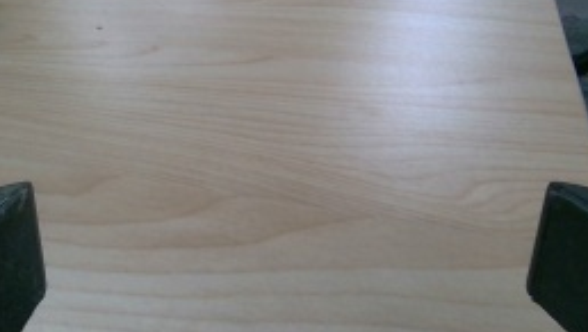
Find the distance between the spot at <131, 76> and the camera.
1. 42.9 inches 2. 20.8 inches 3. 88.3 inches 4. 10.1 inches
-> 4.
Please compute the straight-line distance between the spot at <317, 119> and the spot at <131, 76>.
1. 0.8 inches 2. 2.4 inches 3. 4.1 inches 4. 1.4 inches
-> 3.
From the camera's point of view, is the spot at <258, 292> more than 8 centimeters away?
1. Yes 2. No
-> 1.
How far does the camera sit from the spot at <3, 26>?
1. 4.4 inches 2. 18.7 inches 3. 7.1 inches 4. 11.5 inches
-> 4.
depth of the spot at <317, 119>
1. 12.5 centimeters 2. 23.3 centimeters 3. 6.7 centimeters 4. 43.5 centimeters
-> 2.
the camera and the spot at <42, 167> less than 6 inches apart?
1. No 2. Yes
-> 1.
